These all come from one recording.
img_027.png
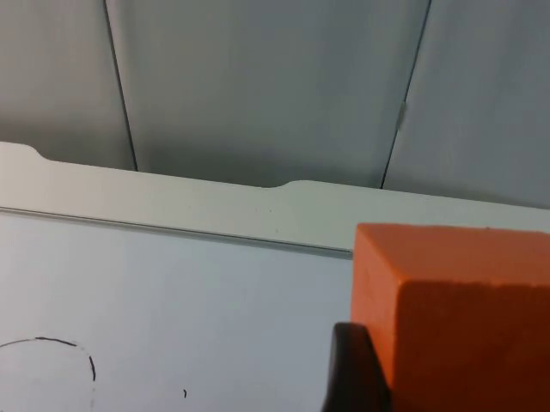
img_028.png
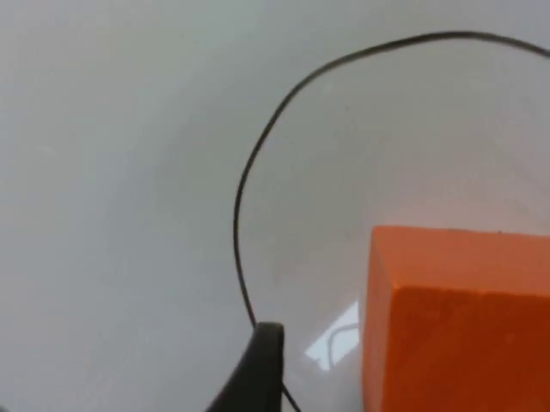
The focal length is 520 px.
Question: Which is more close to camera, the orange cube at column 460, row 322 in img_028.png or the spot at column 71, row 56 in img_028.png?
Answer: The orange cube at column 460, row 322 in img_028.png.

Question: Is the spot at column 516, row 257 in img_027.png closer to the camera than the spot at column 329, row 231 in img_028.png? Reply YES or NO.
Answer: YES.

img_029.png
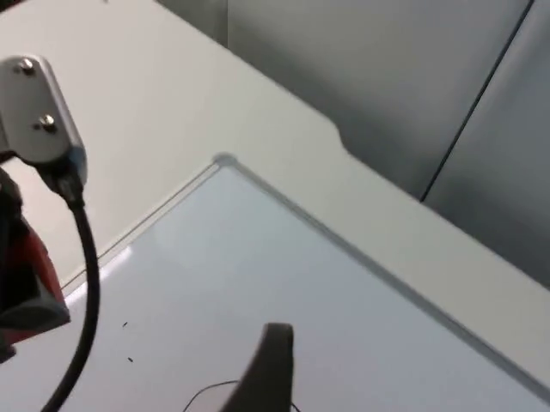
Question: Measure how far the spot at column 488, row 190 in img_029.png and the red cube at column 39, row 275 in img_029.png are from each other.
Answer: Approx. 54.5 centimeters.

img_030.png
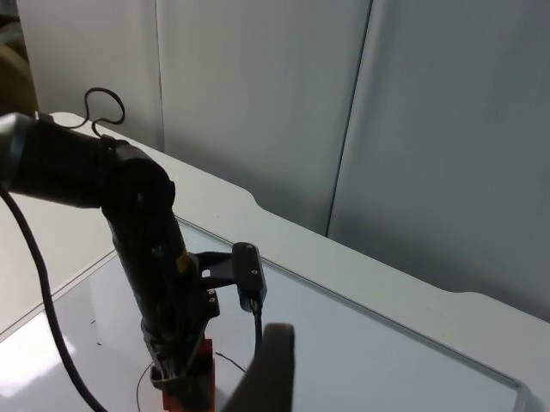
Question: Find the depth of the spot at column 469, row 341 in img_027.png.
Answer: Approx. 8.6 centimeters.

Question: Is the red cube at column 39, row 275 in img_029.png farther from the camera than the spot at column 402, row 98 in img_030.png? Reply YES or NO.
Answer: NO.

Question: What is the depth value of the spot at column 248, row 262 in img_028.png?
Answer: Approx. 14.9 centimeters.

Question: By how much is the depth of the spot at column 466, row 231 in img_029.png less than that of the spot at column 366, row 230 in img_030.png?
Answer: 16.5 centimeters.

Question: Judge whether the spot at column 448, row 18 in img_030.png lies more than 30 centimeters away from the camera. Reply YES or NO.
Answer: YES.

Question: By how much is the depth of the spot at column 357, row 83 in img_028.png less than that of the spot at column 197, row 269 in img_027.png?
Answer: 50.4 centimeters.

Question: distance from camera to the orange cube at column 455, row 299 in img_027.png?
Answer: Approx. 8.6 centimeters.

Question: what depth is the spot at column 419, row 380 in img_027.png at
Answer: Approx. 8.8 centimeters.

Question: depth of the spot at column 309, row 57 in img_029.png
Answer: Approx. 74.0 centimeters.

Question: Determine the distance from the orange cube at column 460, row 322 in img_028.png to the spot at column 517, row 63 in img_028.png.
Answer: Approx. 7.1 centimeters.

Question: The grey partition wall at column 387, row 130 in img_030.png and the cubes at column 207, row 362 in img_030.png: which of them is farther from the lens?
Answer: The grey partition wall.

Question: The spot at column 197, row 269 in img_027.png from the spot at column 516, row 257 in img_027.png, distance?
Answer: Approx. 55.6 centimeters.

